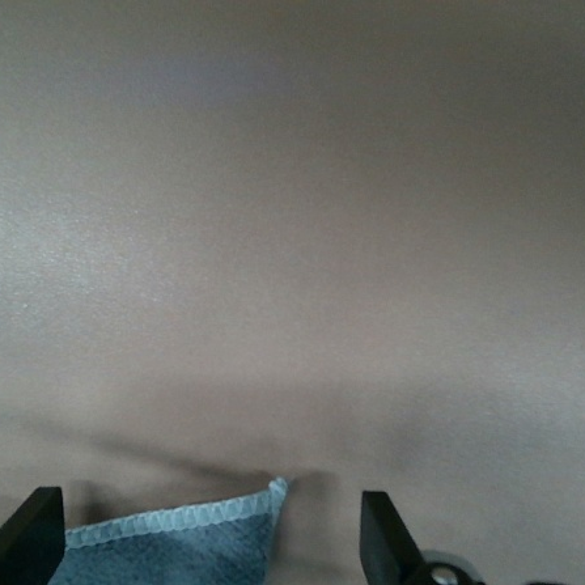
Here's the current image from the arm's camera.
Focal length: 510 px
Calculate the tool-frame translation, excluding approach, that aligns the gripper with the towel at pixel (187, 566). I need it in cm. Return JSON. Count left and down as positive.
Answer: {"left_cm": 0.9, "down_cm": 1.6}
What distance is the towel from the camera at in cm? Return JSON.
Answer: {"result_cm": 15.4}
